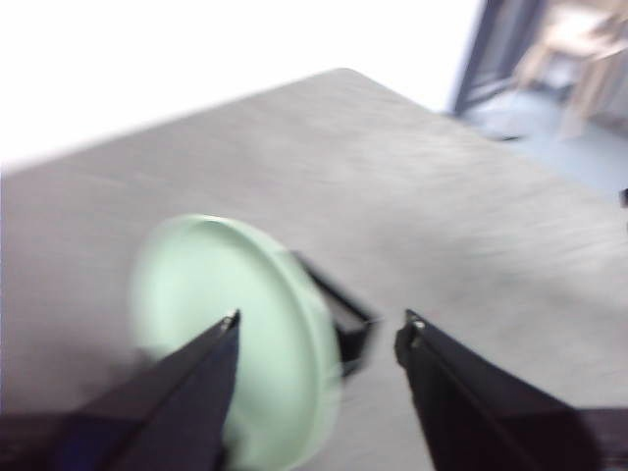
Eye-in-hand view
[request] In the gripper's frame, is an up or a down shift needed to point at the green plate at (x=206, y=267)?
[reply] Down.
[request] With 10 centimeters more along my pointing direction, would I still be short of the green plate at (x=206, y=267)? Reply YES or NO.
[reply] YES.
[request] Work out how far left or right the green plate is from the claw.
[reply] Left: 9.6 centimeters.
